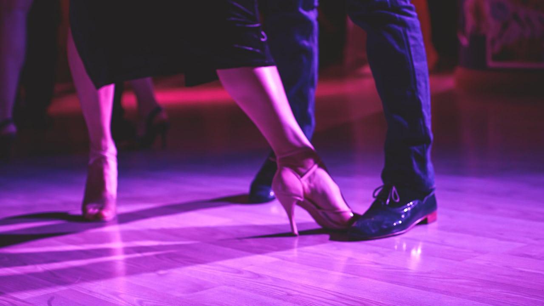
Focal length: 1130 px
(1) Depth reading at the man's black leather dress shoe at <394, 213>? (in feet) Answer in a sentence.
Solution: It's roughly 9.8 ft from the lens.
(2) The man's black leather dress shoe at <394, 213> is how far from the nude high heel shoe at <310, 191>? (in feet) Tell me briefly.
Solution: About 0.8 ft.
(3) Let me know the depth of the point at <386, 230>. (in feet) Tell me briefly.
Solution: 9.7 ft from the camera.
(4) How much distance lies between the black high heel sandal at <154, 130> and the point at <255, 46>, point to point? (in feet) Answer in a sentence.
Solution: It comes to 5.8 ft.
(5) distance from camera to the nude high heel shoe at <310, 191>? (in feet) Tell me briefly.
Solution: Estimated at 9.8 ft.
(6) Looking at this photo, what's the depth of the black high heel sandal at <154, 130>? (in feet) Tell me briefly.
Solution: Looks like 15.3 ft.
(7) Q: distance between the point at <253, 51> and the point at <386, 230>? (in feet) Tell me briefly.
Solution: approx 1.9 ft
(8) How far into the scene is the point at <255, 46>, counting from the camera? (in feet) Answer in a sentence.
Solution: It's 9.7 ft away.
